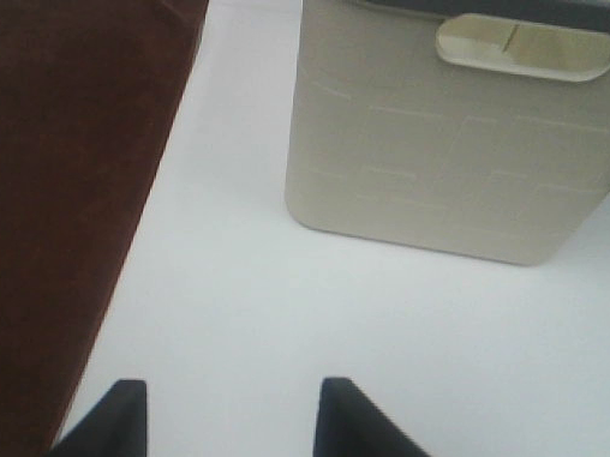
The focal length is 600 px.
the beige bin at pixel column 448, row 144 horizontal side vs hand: right
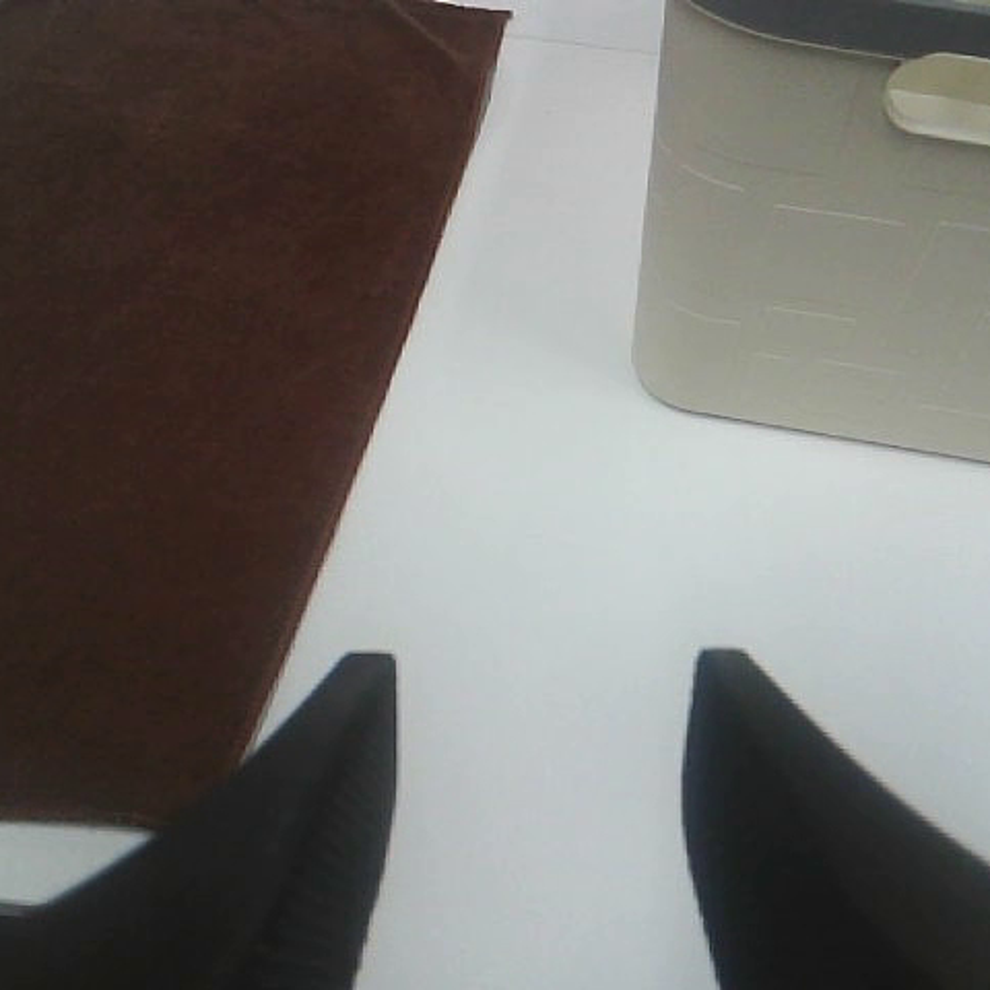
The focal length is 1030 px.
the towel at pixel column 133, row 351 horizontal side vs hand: left
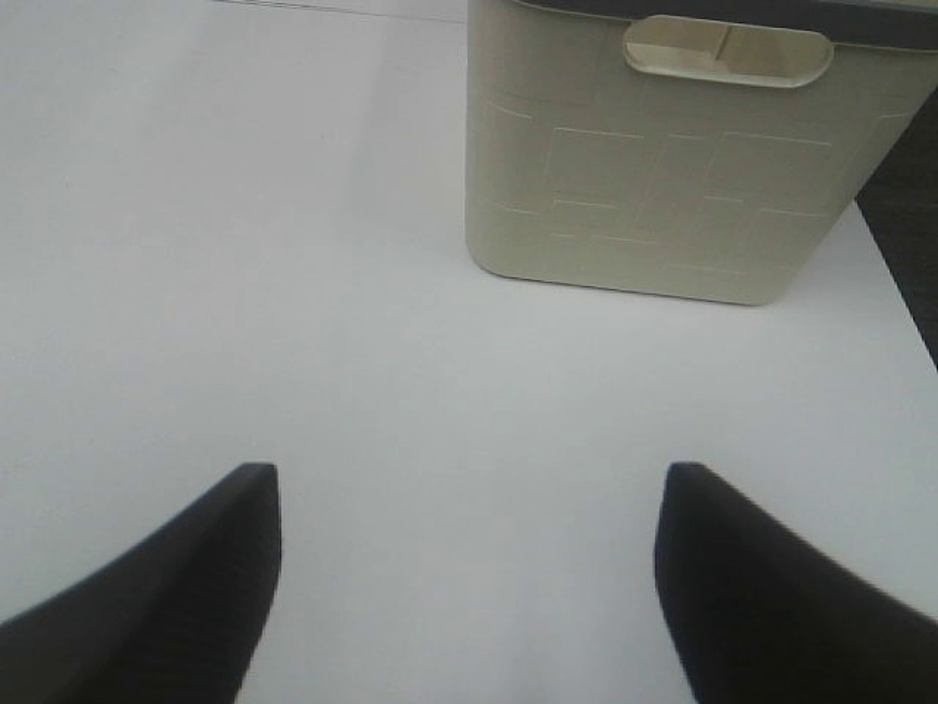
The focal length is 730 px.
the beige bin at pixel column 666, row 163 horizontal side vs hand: right
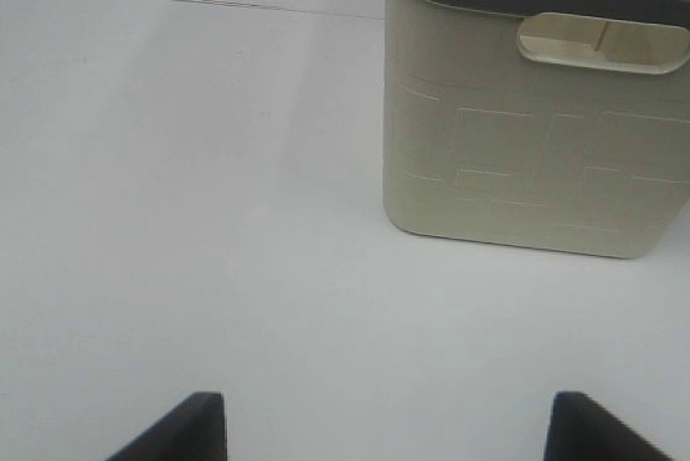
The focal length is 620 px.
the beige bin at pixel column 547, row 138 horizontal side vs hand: right
